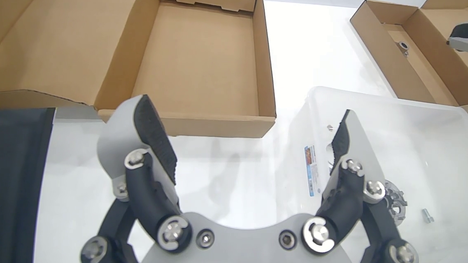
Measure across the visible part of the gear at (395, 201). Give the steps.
Physical size ≈ 5.1 cm
Opposite edges: (387, 179), (403, 219)
Size in pixels = sqrt((403 - 387)^2 + (219 - 179)^2) = 43 px
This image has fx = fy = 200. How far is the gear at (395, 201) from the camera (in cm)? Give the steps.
Depth = focal length * physical size / size in pixels = 200 * 5.1 / 43 = 23.7 cm
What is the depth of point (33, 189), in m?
0.229
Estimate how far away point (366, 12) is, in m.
0.467
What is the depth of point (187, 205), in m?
0.253
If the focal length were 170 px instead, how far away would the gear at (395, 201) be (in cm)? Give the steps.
Depth = focal length * physical size / size in pixels = 170 * 5.1 / 43 = 20.2 cm
